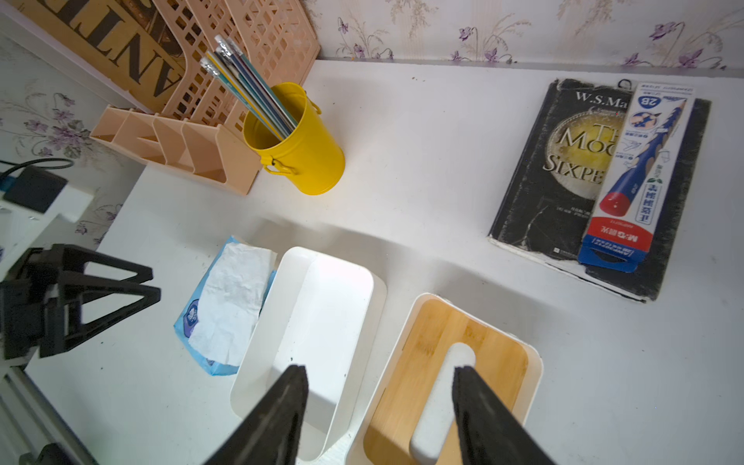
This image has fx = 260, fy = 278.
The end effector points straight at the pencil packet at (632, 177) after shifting 25.6 cm to the right and 1.6 cm up.
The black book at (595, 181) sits 32.4 cm from the gripper's fingertips.
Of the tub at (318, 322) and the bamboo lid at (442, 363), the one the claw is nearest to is the bamboo lid.
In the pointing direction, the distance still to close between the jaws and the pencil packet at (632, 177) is 19.5 cm.
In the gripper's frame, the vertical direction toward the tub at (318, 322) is down.
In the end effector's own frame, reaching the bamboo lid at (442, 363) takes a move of 7.3 cm to the right, 16.0 cm down and 13.4 cm forward.
